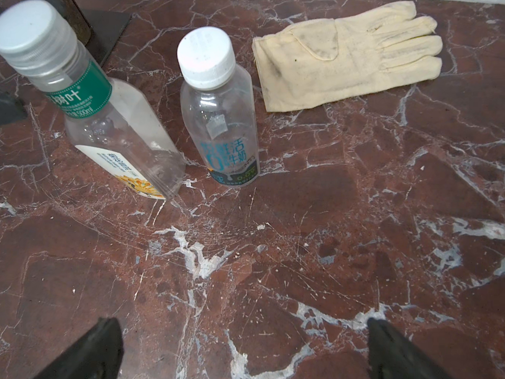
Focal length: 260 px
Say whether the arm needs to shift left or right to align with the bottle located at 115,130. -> Left.
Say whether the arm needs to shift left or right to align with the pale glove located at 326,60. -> Right.
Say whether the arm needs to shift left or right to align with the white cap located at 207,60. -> Left.
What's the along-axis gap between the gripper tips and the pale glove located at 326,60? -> Around 33.8 cm.
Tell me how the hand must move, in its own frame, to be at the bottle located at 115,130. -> Left 10.2 cm, up 3.0 cm and forward 14.0 cm.
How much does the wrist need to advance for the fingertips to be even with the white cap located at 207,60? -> Around 12.9 cm.
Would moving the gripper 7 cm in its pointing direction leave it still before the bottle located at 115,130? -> Yes.
